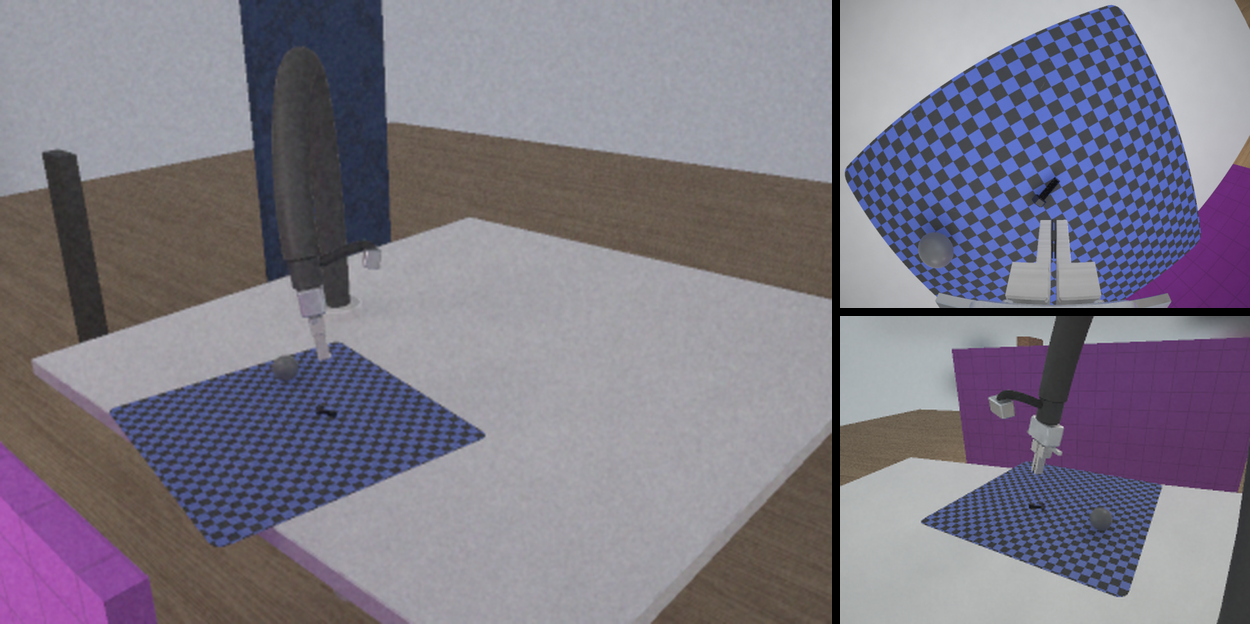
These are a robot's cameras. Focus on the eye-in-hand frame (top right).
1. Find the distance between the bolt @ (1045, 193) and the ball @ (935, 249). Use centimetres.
Around 12.5 centimetres, point to point.
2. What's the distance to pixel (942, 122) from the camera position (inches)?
Roughly 7.4 inches from the viewpoint.
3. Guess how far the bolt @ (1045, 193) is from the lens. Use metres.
I'd say 0.206 metres.
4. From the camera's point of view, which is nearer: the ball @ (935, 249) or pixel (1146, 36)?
Should be the ball @ (935, 249).
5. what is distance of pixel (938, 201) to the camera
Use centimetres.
Approximately 20.1 centimetres.
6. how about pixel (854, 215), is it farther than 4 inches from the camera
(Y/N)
Y
